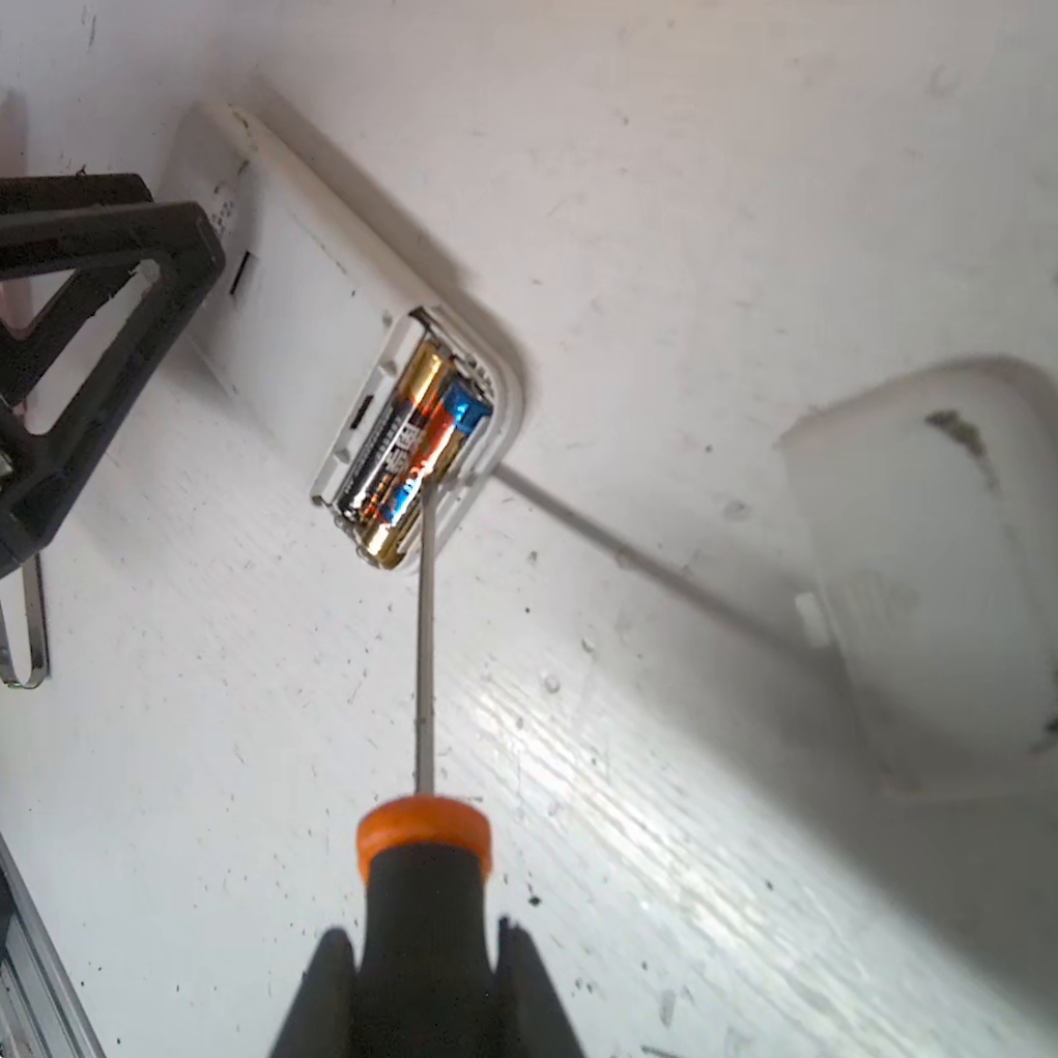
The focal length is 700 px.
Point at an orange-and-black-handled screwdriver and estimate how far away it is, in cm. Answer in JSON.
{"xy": [422, 830], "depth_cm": 8.9}
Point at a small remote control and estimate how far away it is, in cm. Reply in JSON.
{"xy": [287, 265], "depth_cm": 16.5}
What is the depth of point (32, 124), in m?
0.30
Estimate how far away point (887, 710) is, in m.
0.10
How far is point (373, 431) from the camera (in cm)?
15.2
